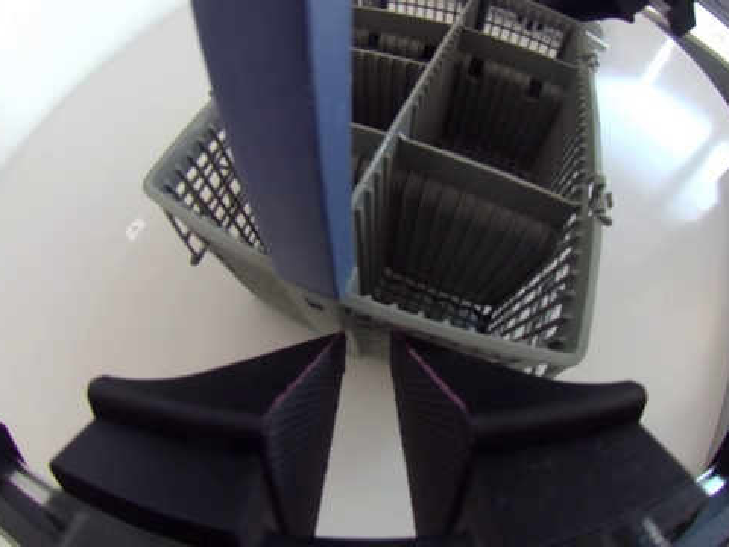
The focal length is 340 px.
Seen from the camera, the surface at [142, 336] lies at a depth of 199 mm.
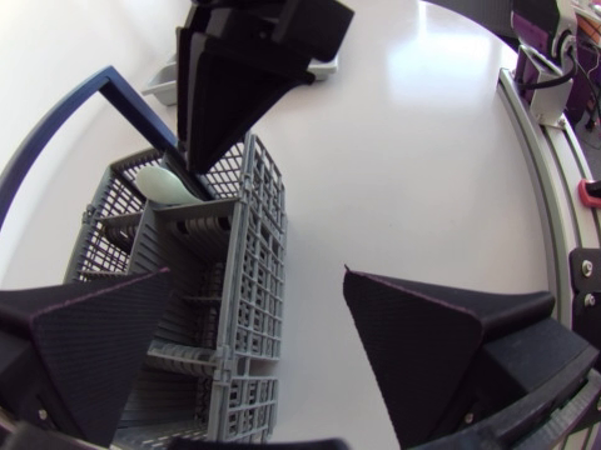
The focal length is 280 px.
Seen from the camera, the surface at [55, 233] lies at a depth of 376 mm.
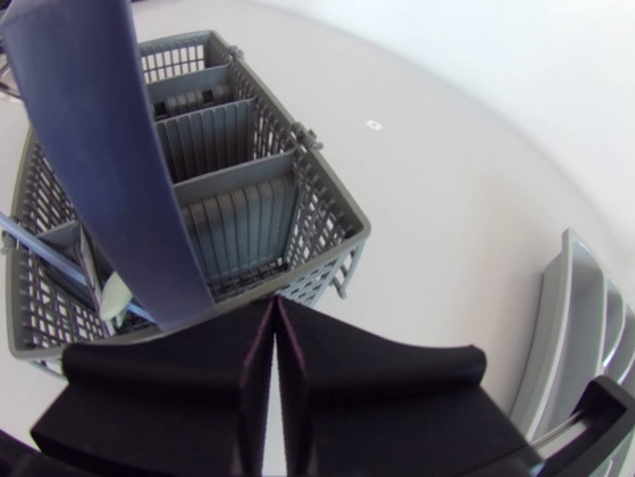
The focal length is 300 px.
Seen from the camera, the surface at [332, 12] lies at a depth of 512 mm.
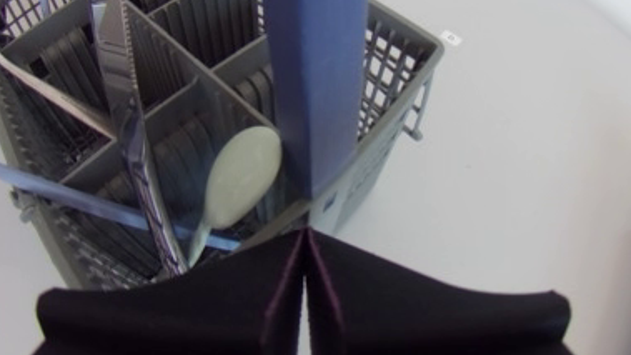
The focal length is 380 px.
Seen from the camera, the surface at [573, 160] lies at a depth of 257 mm.
